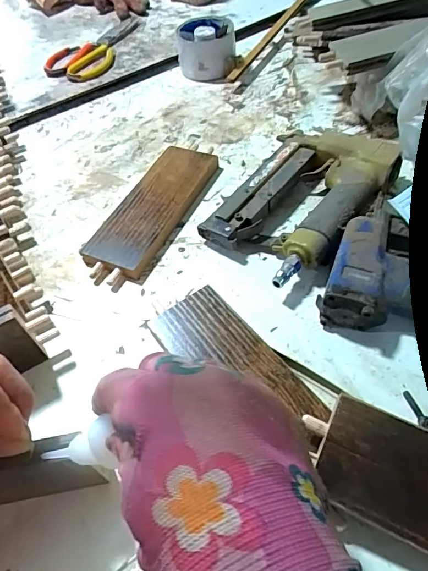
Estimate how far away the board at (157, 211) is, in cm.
44.2
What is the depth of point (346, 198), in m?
0.392
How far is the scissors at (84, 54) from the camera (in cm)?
66.9
